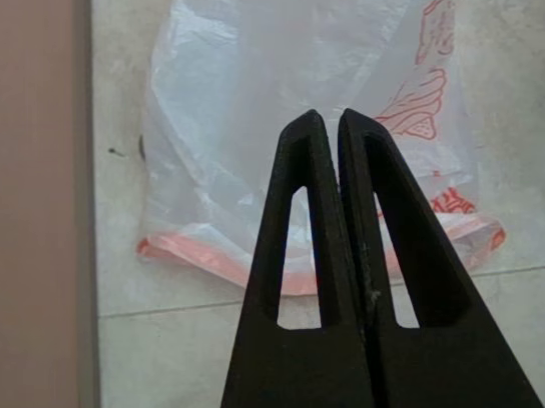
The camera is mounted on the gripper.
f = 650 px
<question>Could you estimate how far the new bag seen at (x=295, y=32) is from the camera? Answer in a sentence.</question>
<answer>From the lens, the new bag seen at (x=295, y=32) is about 0.564 meters away.</answer>
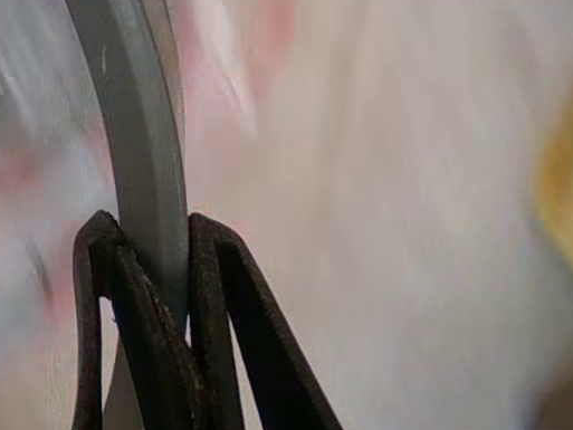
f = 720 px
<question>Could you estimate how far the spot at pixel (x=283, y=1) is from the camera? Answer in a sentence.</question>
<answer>From the lens, the spot at pixel (x=283, y=1) is about 0.502 meters away.</answer>
